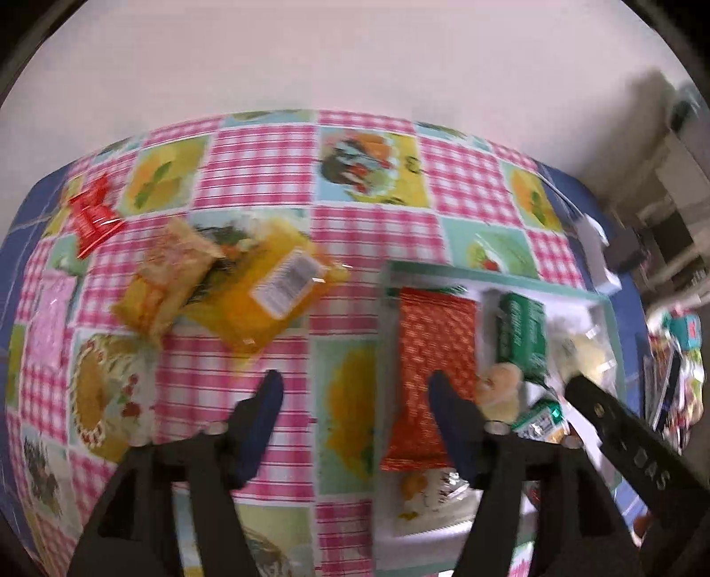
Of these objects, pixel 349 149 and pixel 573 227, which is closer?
pixel 349 149

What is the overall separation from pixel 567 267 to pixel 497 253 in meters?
0.124

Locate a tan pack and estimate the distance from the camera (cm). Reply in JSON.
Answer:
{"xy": [171, 280], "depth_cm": 16.5}

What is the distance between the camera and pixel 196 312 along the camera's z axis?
156 millimetres

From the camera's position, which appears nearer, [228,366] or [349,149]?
[228,366]

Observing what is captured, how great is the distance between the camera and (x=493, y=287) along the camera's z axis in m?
0.219

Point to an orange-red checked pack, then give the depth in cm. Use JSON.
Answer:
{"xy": [433, 351], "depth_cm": 16.9}

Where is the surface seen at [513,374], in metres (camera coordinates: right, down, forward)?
(0.114, 0.050, 0.167)

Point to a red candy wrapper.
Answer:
(91, 215)

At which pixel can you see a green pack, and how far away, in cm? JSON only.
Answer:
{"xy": [522, 333], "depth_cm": 19.0}

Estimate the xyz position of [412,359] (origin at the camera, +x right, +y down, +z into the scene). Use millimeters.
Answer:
(37, 34, 165)

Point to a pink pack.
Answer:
[51,320]

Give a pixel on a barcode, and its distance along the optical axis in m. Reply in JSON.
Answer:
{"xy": [271, 293], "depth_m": 0.164}

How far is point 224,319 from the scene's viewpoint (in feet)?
0.497

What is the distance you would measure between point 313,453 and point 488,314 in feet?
0.598

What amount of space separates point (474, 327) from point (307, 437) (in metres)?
0.139

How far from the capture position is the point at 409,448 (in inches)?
5.66

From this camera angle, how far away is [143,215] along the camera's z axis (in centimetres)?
21.7

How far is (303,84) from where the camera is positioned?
0.255 meters

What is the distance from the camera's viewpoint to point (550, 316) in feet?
0.761

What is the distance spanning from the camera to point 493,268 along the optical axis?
24.6cm

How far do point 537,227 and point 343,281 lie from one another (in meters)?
0.266
